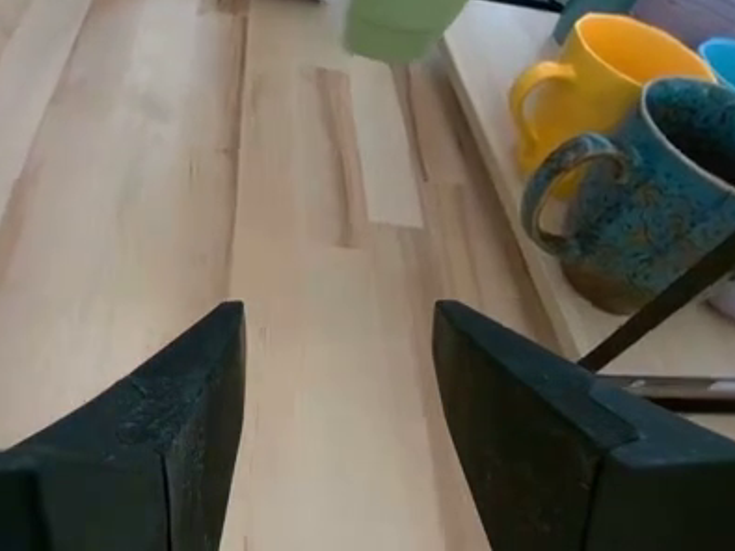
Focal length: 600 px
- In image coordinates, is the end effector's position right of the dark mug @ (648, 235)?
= No
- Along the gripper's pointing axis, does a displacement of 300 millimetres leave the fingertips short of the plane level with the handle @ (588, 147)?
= No
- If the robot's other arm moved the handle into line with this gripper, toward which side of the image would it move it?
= left
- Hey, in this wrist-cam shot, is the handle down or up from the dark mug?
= up
